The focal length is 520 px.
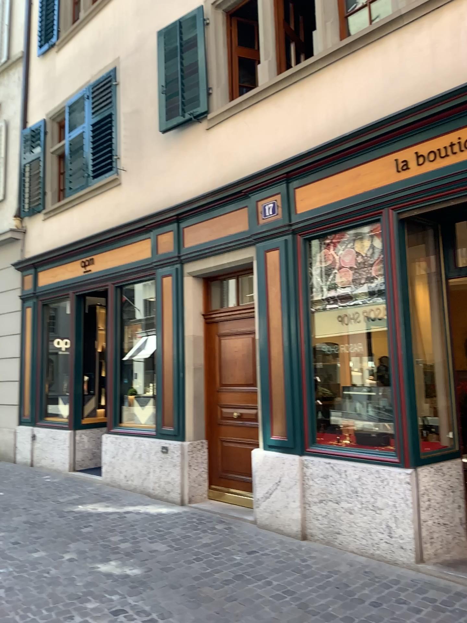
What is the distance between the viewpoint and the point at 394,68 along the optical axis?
4.31 m

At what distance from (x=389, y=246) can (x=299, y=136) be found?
1462mm

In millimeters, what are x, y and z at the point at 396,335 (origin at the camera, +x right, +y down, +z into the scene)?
(1312, 212, 4207)

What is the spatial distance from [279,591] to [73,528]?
225 centimetres

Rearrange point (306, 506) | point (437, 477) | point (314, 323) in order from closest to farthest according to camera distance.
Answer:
point (437, 477)
point (306, 506)
point (314, 323)

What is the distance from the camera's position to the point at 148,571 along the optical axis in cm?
396

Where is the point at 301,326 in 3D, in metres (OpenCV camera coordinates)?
(0.64, 0.16, 4.95)

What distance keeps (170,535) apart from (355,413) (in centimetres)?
203

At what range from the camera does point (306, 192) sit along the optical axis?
4879 mm

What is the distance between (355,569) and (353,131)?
357 cm

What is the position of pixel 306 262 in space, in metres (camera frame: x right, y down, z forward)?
(0.69, -0.45, 5.00)

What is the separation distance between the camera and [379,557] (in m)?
4.10

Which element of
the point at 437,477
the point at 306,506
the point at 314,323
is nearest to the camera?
the point at 437,477

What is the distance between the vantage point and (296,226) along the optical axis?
195 inches

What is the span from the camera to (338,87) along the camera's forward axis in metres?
4.68

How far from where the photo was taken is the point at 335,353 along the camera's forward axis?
4914mm

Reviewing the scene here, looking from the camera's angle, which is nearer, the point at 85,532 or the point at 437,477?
the point at 437,477

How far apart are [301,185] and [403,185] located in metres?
1.05

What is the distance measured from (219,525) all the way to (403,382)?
7.46 feet

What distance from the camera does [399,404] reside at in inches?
163

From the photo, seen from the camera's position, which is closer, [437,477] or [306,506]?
[437,477]

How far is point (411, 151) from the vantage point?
13.6 feet
